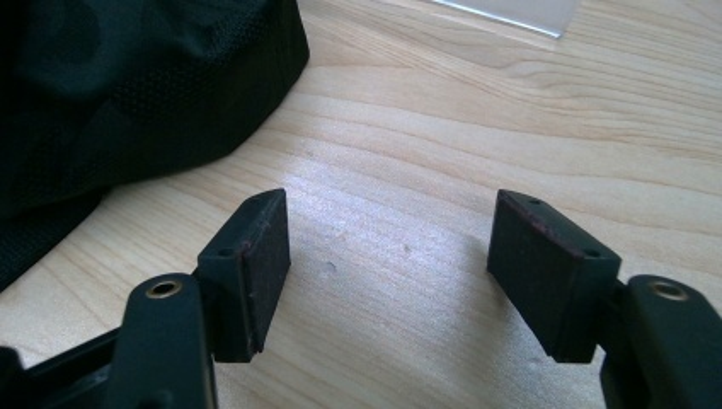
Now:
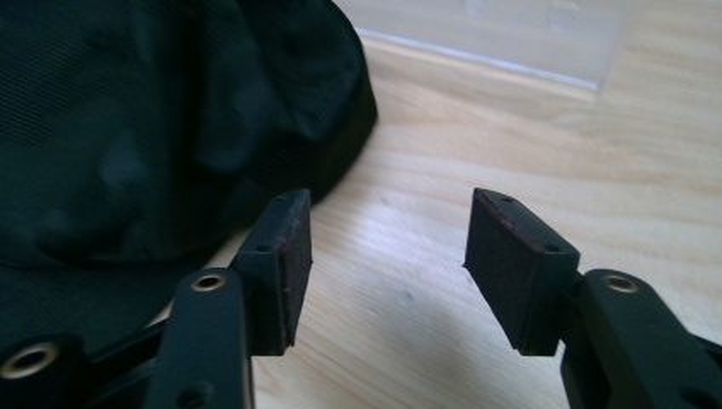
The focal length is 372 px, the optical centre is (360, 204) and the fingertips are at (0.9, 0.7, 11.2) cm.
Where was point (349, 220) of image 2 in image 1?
[263, 175]
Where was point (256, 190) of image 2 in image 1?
[124, 123]
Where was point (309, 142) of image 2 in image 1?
[200, 63]
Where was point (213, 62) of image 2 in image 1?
out of view
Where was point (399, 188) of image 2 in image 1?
[328, 139]
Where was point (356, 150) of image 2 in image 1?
[280, 95]
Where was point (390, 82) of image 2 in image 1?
[326, 19]
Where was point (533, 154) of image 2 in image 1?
[487, 105]
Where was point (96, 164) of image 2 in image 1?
out of view
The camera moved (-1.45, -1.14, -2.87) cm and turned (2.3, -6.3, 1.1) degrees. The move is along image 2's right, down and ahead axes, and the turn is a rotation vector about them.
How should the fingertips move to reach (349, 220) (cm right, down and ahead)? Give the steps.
Same point in image 1: (263, 175)
Lens distortion: small
Corrected for the turn = (263, 175) rotated by (-2.3, 6.3, -1.1) degrees = (305, 192)
Disparity in x = 305 - 349 = -44 px
Pixels from centre = 305 - 360 = -55 px
Depth = (focal length * move right - pixels from centre * move ahead) / disparity = (372 * (-1.45) - (-55) * (-2.87)) / (-44) = (-539.4 - 157.85) / (-44) = -697.25 / (-44) = 15.8 cm
Right of the camera = (x - centre x) * depth / focal length = (349 - 360) * 15.8 / 372 = -0.5 cm
Down from the camera = (y - centre y) * depth / focal length = (220 - 204) * 15.8 / 372 = 0.7 cm
From the fingertips = (right, down, depth) - fingertips = (-0.5, 0.7, 15.8) - (0.9, 0.7, 11.2) = (-1.4, 0.0, 4.6) cm
Would closing now pinch that exact spot? no
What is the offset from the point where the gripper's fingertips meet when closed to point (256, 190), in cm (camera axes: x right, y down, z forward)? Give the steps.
Same point in image 1: (124, 123)
Lens distortion: small
Corrected for the turn = (124, 123) rotated by (-2.3, 6.3, -1.1) degrees = (178, 147)
Disparity in x = 178 - 256 = -78 px
Pixels from centre = 178 - 360 = -182 px
Depth = (focal length * move right - pixels from centre * move ahead) / disparity = (372 * (-1.45) - (-182) * (-2.87)) / (-78) = (-539.4 - 522.34) / (-78) = -1061.74 / (-78) = 13.6 cm
Right of the camera = (x - centre x) * depth / focal length = (256 - 360) * 13.6 / 372 = -3.8 cm
Down from the camera = (y - centre y) * depth / focal length = (190 - 204) * 13.6 / 372 = -0.5 cm
From the fingertips = (right, down, depth) - fingertips = (-3.8, -0.5, 13.6) - (0.9, 0.7, 11.2) = (-4.7, -1.2, 2.4) cm
Would closing now pinch that exact spot? no
